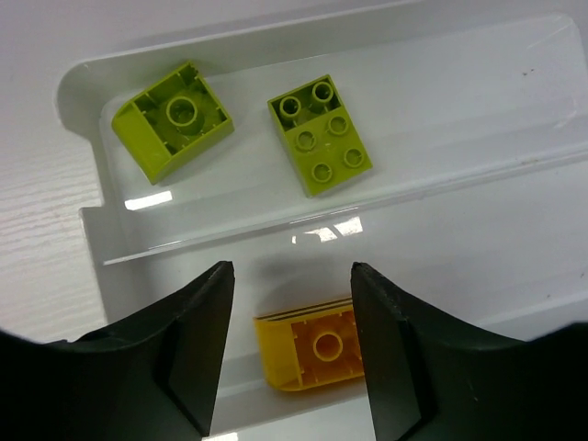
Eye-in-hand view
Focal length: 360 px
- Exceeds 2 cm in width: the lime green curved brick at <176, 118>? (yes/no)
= yes
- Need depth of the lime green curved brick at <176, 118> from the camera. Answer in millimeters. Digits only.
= 159
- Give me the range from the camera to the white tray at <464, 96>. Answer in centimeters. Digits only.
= 18.7
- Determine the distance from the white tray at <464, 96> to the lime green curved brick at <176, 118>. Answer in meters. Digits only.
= 0.145
